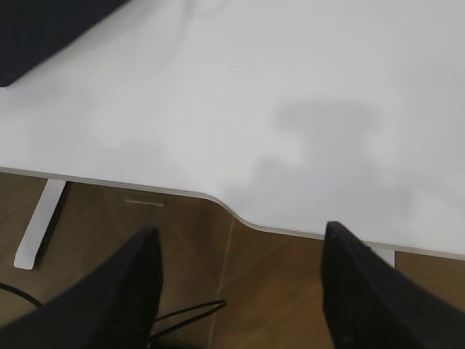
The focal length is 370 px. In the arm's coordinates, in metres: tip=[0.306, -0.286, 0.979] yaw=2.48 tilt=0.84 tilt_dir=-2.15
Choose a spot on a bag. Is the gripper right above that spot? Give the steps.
Bag: pixel (43, 30)
Spot straight below the gripper: (267, 324)
Offset right in the picture ≈ -0.235 m
Offset up in the picture ≈ 0.296 m
Picture right, in the arm's axes = (cos(yaw), sin(yaw)) = (cos(2.48), sin(2.48)) = (-0.789, 0.614)
Picture up, in the arm's axes = (-sin(yaw), cos(yaw)) = (-0.614, -0.789)
Move = offset right * picture right + offset up * picture up = -0.235 * (-0.789, 0.614) + 0.296 * (-0.614, -0.789) = (0.004, -0.378) m
Goal = tip + move = (0.306, -0.286) + (0.004, -0.378) = (0.310, -0.664) m
Distance to move = sqrt(0.004^2 + (-0.378)^2) = 0.378 m
Lined up (within 0.02 m)? 0.378 >= 0.02, so no
